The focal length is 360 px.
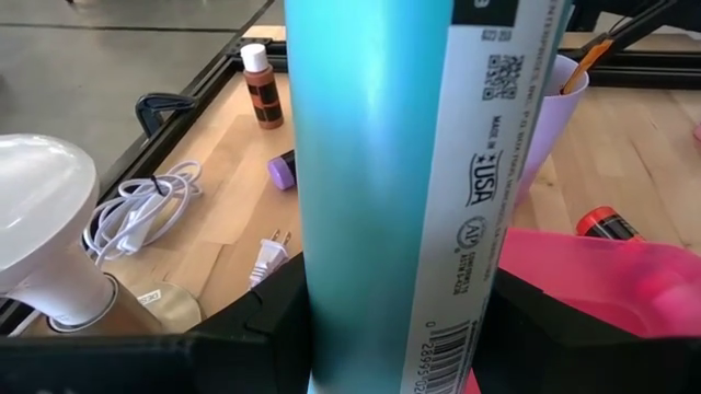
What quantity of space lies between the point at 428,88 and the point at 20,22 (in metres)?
4.535

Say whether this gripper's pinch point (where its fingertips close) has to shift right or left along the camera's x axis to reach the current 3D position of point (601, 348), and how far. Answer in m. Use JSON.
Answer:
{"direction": "right", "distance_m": 0.024}

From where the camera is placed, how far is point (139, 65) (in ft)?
8.266

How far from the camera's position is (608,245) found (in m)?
0.236

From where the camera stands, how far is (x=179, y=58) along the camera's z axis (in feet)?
8.376

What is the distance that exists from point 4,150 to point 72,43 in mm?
3585

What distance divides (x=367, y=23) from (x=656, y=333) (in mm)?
324

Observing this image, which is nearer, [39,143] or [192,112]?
[39,143]

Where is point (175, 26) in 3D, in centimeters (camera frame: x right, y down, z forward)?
(-148.5, -145.0, 293.4)

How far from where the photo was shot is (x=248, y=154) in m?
0.422

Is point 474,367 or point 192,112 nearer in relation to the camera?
point 474,367

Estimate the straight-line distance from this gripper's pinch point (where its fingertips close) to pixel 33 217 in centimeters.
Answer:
14.5

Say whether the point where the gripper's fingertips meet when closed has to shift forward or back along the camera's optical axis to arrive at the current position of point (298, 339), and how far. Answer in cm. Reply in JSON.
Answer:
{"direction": "back", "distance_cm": 3.4}

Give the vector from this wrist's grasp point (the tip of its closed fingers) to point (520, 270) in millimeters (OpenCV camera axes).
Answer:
(118, 35, 160)

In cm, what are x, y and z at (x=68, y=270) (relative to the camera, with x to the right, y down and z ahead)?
(-14.4, 3.6, 17.8)

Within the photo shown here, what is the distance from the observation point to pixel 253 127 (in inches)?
18.15

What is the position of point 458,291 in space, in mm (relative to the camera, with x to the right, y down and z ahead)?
(20, 17, 67)

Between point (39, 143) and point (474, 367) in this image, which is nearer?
point (474, 367)

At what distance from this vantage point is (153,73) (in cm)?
242.1

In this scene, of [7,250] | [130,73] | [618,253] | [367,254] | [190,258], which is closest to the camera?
[367,254]

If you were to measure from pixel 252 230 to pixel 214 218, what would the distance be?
0.045 m

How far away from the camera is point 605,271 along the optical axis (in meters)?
0.256

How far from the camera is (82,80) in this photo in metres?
2.409

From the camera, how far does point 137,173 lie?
386 millimetres

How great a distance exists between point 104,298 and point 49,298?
0.104 feet

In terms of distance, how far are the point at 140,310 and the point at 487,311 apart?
24.1 cm

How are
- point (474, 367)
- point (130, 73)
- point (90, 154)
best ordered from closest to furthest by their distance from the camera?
point (474, 367) → point (90, 154) → point (130, 73)
